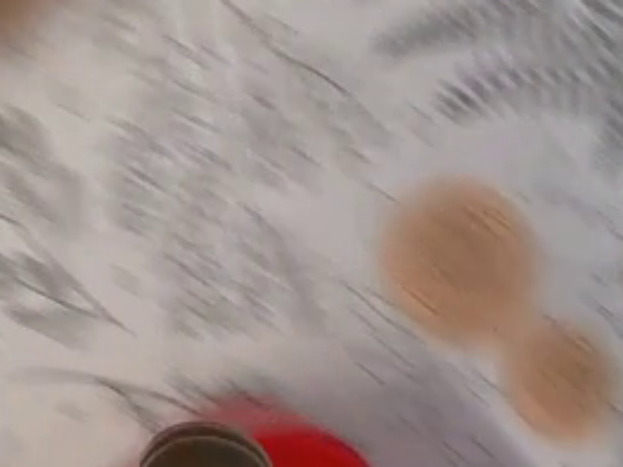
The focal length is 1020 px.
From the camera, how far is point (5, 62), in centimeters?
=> 24.0 cm
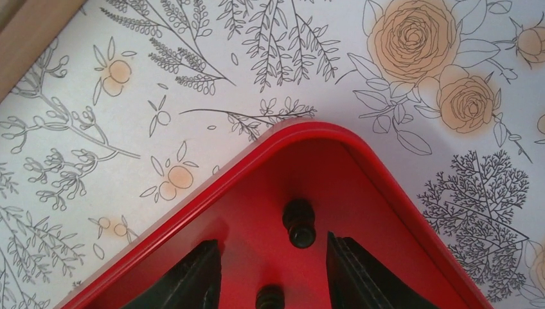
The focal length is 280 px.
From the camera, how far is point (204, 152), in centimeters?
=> 13.6 cm
